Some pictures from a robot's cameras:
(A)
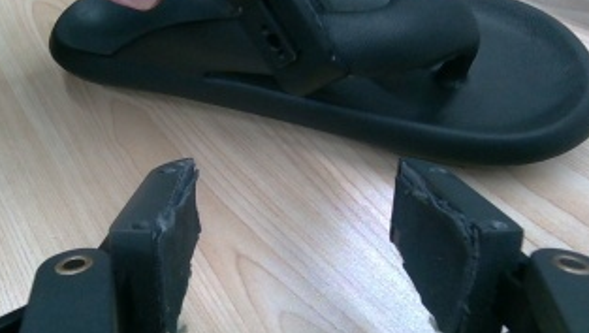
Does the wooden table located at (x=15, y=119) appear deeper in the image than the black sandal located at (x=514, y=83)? Yes
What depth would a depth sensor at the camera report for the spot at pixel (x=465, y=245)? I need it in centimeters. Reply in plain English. The z-distance from the camera to the spot at pixel (x=465, y=245) is 7.3 cm.
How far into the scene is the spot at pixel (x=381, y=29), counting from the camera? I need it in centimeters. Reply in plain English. The distance from the camera to the spot at pixel (x=381, y=29) comes out to 15.8 cm.
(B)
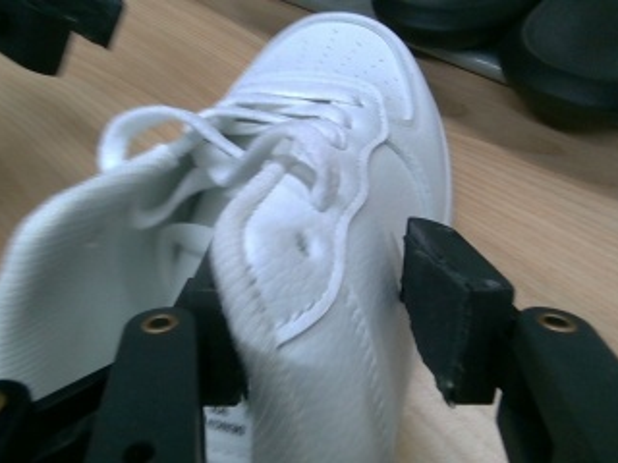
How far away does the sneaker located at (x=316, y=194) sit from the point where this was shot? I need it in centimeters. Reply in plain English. Relative to the camera, the sneaker located at (x=316, y=194) sits at a depth of 10.1 cm.
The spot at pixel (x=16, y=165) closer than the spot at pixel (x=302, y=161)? No
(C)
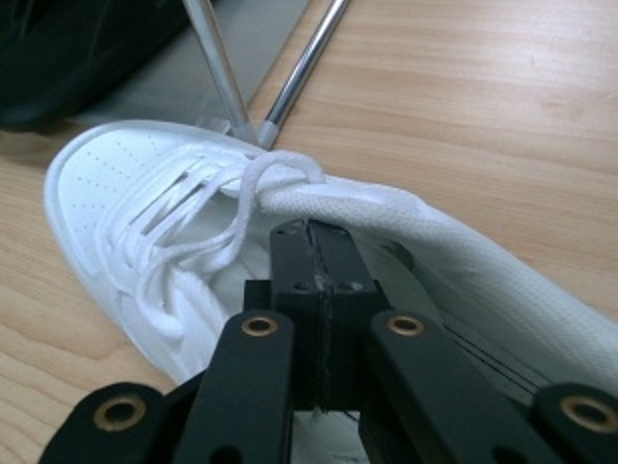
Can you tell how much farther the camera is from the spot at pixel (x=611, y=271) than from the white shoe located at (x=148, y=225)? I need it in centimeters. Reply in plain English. Behind the white shoe located at (x=148, y=225), at a greater camera distance, sits the spot at pixel (x=611, y=271), by 3.1 cm.
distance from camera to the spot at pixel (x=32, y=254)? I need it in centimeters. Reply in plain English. The distance from the camera to the spot at pixel (x=32, y=254) is 24.1 cm.
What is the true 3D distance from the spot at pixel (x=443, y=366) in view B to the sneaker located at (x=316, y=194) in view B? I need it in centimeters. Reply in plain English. Between the spot at pixel (x=443, y=366) in view B and the sneaker located at (x=316, y=194) in view B, the distance is 4.7 cm.
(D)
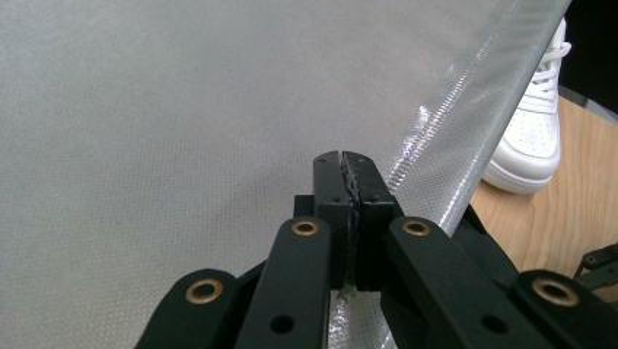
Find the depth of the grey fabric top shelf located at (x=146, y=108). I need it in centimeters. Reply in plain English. The grey fabric top shelf located at (x=146, y=108) sits 17.3 cm from the camera.
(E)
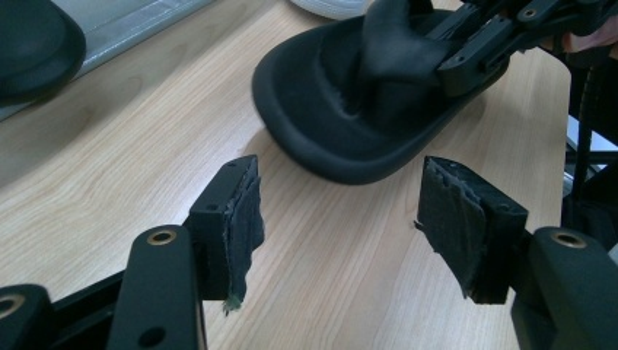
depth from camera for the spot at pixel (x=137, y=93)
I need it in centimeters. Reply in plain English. As far as I can tell, the spot at pixel (x=137, y=93) is 22.7 cm from the camera.
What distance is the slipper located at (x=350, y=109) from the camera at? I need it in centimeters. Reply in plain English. The estimated depth of the slipper located at (x=350, y=109) from the camera is 18.6 cm.
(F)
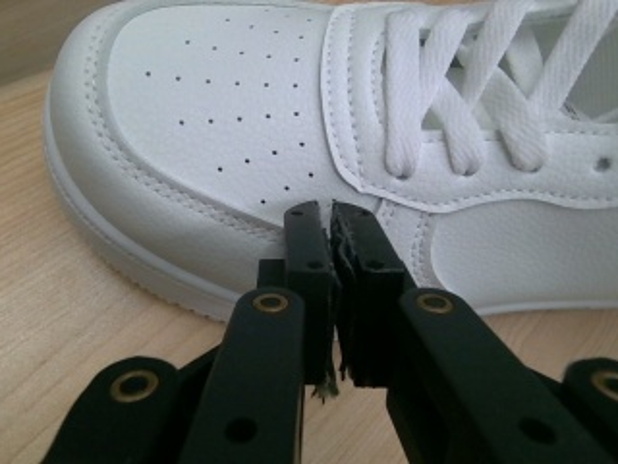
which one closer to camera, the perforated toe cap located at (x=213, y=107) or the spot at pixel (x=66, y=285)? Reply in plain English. Between the perforated toe cap located at (x=213, y=107) and the spot at pixel (x=66, y=285), the one closer to the camera is the perforated toe cap located at (x=213, y=107).
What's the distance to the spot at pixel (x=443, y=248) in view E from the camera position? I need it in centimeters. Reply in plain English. Looking through the camera, the spot at pixel (x=443, y=248) in view E is about 9.3 cm away.
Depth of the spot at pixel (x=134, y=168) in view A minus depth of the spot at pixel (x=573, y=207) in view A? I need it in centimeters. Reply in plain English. The range offset of the spot at pixel (x=134, y=168) in view A beyond the spot at pixel (x=573, y=207) in view A is 3.6 cm.
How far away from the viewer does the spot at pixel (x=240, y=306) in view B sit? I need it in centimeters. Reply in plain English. The camera is separated from the spot at pixel (x=240, y=306) in view B by 7.5 cm.
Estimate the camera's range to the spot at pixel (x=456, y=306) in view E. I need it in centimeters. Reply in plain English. Relative to the camera, the spot at pixel (x=456, y=306) in view E sits at a depth of 21.2 cm.
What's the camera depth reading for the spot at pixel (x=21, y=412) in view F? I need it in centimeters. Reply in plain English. Looking through the camera, the spot at pixel (x=21, y=412) in view F is about 11.9 cm away.
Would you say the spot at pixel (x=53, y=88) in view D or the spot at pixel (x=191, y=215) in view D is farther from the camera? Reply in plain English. Of the spot at pixel (x=53, y=88) in view D and the spot at pixel (x=191, y=215) in view D, the one sitting further away is the spot at pixel (x=53, y=88) in view D.
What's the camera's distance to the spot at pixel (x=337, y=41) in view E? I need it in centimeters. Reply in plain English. Looking through the camera, the spot at pixel (x=337, y=41) in view E is about 20.5 cm away.
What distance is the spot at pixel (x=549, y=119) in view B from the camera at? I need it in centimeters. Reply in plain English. The distance from the camera to the spot at pixel (x=549, y=119) in view B is 21.2 cm.
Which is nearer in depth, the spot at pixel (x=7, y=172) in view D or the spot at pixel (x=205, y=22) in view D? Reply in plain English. Of the spot at pixel (x=7, y=172) in view D and the spot at pixel (x=205, y=22) in view D, the one in front from the camera's view is the spot at pixel (x=7, y=172) in view D.
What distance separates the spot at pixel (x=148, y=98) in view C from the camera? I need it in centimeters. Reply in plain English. From where the picture was taken, the spot at pixel (x=148, y=98) in view C is about 28.2 cm away.
